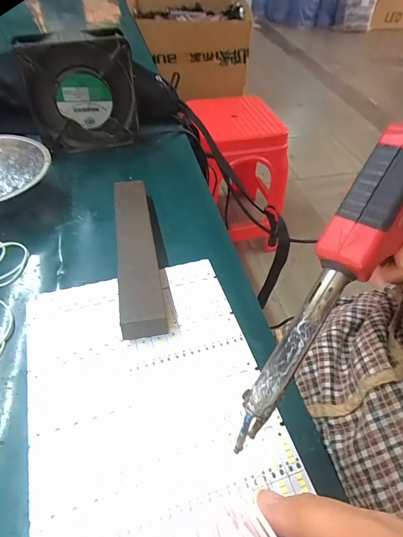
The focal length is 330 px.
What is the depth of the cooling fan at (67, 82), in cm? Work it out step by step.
Opposite edges: (18, 69), (133, 69)
Real size ≈ 13.2 cm
Size in pixels = 133 - 18 = 115 px
Distance = focal length × real size / size in pixels = 330 × 13.2 / 115 = 37.9 cm
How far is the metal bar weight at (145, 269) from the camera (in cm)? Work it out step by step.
Opposite edges: (123, 181), (146, 337)
Real size ≈ 13.8 cm
Size in pixels = √((146 - 123)² + (337 - 181)²) = 158 px
Distance = focal length × real size / size in pixels = 330 × 13.8 / 158 = 28.8 cm
